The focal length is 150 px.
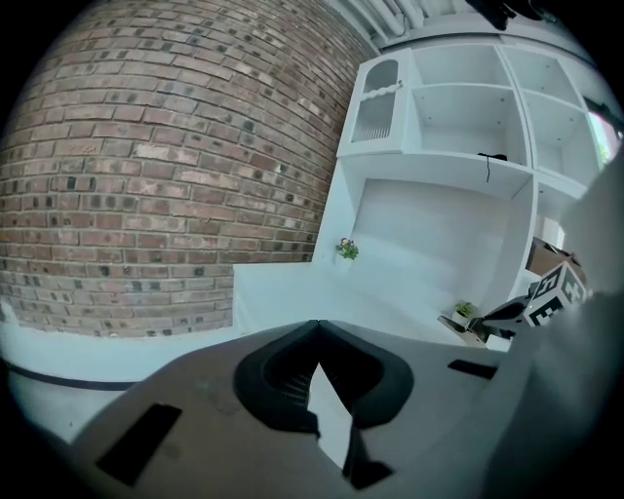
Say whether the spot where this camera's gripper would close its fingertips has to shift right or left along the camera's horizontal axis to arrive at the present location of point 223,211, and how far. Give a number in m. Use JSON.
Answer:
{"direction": "left", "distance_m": 0.345}

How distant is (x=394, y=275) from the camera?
70.4 cm

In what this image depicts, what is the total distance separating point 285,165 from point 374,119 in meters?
0.419

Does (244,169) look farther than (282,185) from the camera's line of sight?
No

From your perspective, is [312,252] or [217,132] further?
[312,252]

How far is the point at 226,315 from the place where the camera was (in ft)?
2.010

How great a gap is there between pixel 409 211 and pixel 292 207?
575mm

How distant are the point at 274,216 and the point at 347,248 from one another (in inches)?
14.21

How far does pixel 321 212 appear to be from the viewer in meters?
0.806

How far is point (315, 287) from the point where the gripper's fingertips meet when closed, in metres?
0.365

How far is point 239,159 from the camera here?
0.457 metres

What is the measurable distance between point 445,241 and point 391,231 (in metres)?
0.268

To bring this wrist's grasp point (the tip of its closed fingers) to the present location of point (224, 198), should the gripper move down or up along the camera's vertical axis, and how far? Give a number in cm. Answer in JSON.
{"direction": "up", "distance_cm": 24.0}

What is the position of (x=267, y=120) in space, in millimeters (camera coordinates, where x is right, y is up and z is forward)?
(-187, 509, 456)

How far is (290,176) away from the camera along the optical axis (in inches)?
24.23

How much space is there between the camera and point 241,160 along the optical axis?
46.2cm

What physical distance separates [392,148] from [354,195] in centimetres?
33.3

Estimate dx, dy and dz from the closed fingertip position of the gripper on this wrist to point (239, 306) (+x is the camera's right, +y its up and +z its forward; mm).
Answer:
(-247, -128, 310)

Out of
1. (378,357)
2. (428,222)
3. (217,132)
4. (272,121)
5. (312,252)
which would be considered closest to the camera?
(378,357)

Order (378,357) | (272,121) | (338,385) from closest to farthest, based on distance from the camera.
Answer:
(378,357)
(338,385)
(272,121)

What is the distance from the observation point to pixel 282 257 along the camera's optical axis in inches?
28.79

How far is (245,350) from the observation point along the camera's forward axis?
6.3 centimetres

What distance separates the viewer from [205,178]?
0.406 meters

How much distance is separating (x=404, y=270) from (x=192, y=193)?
948 millimetres

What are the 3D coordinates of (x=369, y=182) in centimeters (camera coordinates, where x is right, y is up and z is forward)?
(32.8, 40.7, 82.6)

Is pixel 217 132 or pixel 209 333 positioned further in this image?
pixel 209 333

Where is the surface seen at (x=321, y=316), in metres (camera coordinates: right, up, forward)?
(0.014, -0.155, 0.323)
